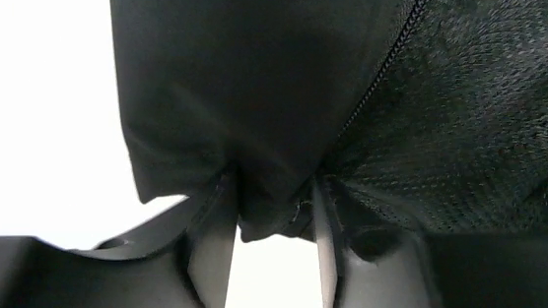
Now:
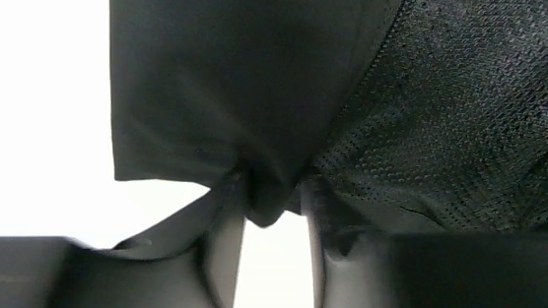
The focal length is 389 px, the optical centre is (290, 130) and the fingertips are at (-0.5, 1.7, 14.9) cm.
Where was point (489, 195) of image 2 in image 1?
[484, 216]
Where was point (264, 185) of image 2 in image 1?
[253, 196]
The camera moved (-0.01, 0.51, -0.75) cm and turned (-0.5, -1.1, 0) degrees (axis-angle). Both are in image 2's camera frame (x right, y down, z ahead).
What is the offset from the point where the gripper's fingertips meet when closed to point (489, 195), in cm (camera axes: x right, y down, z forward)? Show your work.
Same point in image 1: (484, 216)
Lens distortion: small
With the camera's turn undone = (484, 216) rotated by (0.5, 1.1, 0) degrees = (493, 213)
Disparity in y = 213 − 195 = 18 px
Pixels from centre = 213 − 130 = 83 px
Depth = (focal length × move down − pixels from centre × move ahead) / disparity = (389 × 0.51 − 83 × (-0.75)) / 18 = (198.39 − (-62.25)) / 18 = 260.64 / 18 = 14.5 cm
Right of the camera = (x − centre x) × depth / focal length = (489 − 290) × 14.5 / 389 = 7.4 cm
Down from the camera = (y − centre y) × depth / focal length = (195 − 130) × 14.5 / 389 = 2.4 cm
From the fingertips = (right, down, depth) − fingertips = (7.4, 2.4, 14.5) − (-0.5, 1.7, 14.9) = (7.9, 0.7, -0.4) cm
Would the fingertips close on that exact spot? no
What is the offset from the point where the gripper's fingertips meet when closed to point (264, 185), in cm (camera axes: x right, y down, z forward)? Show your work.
Same point in image 1: (253, 196)
Lens distortion: small
With the camera's turn undone = (253, 196) rotated by (0.5, 1.1, 0) degrees = (261, 192)
Disparity in y = 192 − 185 = 7 px, too small to triangulate
Depth by eye ≈ 14.5 cm
Right of the camera = (x − centre x) × depth / focal length = (264 − 290) × 14.5 / 389 = -1.0 cm
Down from the camera = (y − centre y) × depth / focal length = (185 − 130) × 14.5 / 389 = 2.1 cm
From the fingertips = (right, down, depth) − fingertips = (-1.0, 2.1, 14.5) − (-0.5, 1.7, 14.9) = (-0.5, 0.4, -0.4) cm
Would the fingertips close on that exact spot? yes
